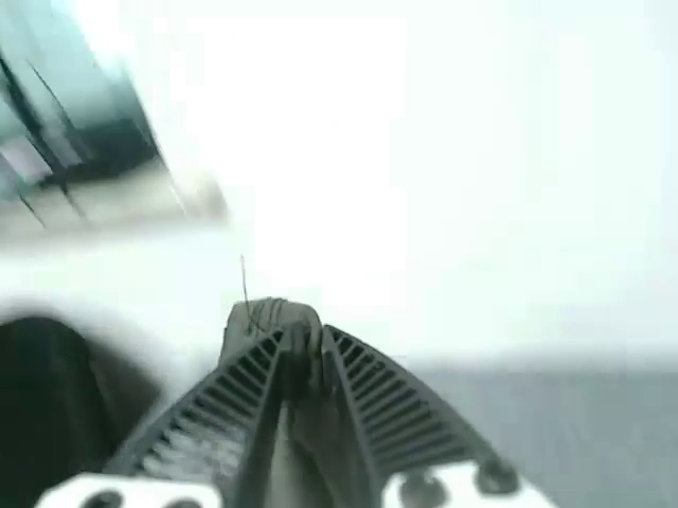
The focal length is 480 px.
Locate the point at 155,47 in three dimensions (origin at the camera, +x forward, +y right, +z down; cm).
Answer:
(52.7, -20.0, -22.9)

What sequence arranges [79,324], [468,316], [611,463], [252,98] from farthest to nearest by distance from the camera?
1. [79,324]
2. [468,316]
3. [252,98]
4. [611,463]

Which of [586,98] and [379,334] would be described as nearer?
[586,98]

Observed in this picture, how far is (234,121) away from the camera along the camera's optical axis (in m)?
0.551

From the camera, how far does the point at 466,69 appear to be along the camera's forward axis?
46.9 centimetres

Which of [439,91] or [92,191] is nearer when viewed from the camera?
[439,91]

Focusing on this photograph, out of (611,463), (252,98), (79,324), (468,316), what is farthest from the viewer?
(79,324)

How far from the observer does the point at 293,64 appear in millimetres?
503

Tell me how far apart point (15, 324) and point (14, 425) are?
154 millimetres

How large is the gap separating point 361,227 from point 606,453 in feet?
1.130

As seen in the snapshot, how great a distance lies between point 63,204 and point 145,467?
27.67 inches

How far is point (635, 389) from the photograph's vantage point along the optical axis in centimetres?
52.7

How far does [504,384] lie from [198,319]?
43.7 centimetres

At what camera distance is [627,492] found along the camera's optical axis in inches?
16.75

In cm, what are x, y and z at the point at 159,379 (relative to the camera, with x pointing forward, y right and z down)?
(81.0, -30.0, 20.9)

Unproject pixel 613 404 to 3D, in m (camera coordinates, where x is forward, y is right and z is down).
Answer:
(0.515, 0.297, 0.160)

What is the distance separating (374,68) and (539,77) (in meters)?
0.160

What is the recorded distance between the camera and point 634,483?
432 millimetres

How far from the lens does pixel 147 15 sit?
1.676ft

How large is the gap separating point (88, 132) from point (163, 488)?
0.637m

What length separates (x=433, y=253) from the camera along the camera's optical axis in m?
0.573

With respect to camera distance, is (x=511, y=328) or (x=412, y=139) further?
(x=511, y=328)

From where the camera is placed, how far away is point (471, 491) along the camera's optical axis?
73 mm
